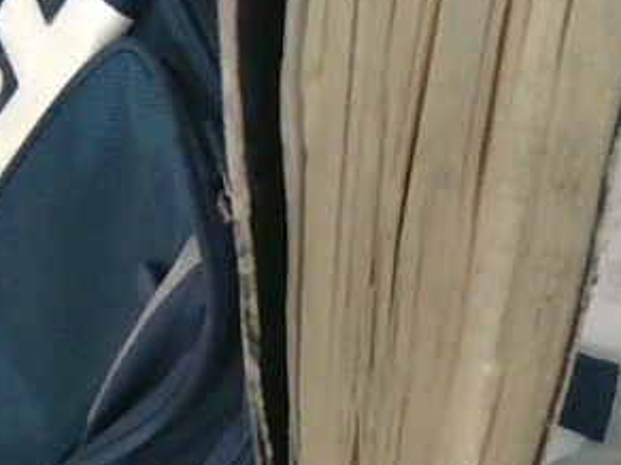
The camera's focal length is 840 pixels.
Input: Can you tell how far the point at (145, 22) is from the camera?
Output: ~310 mm
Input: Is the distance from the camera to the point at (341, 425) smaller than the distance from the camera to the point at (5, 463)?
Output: Yep
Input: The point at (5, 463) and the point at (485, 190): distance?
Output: ~355 mm
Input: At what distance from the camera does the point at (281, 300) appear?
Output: ~53 mm
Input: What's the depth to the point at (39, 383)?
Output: ~344 mm
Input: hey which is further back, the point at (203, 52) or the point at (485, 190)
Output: The point at (203, 52)
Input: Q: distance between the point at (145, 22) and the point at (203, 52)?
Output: ~36 mm
